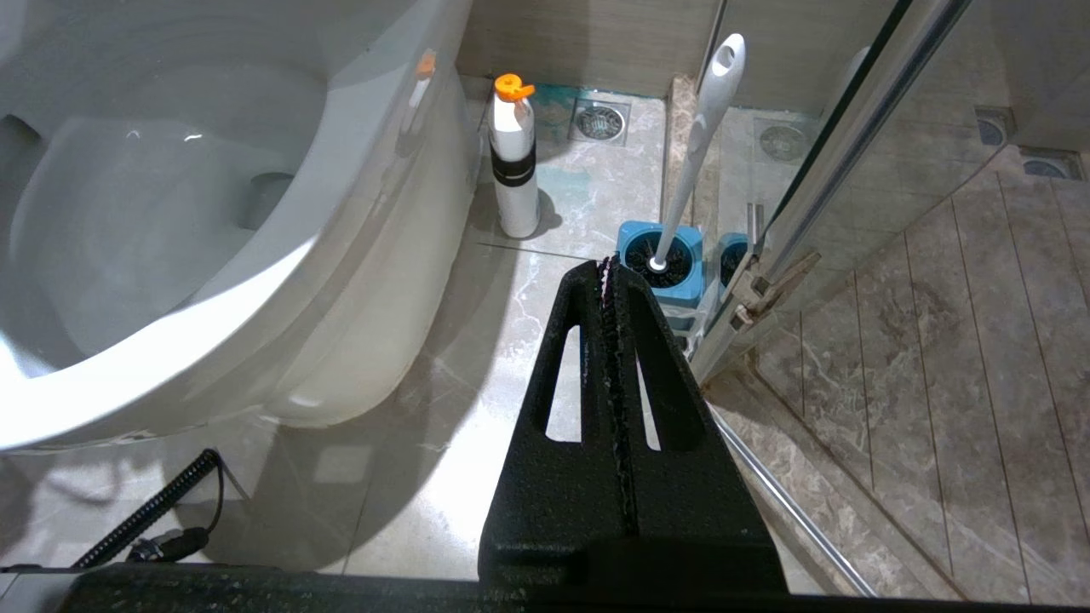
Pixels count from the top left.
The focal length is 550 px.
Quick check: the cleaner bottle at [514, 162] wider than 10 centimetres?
no
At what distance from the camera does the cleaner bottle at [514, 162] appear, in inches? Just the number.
27.1
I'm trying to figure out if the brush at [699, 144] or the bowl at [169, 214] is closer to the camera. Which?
brush
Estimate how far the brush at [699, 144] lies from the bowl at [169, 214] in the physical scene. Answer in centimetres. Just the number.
52.7
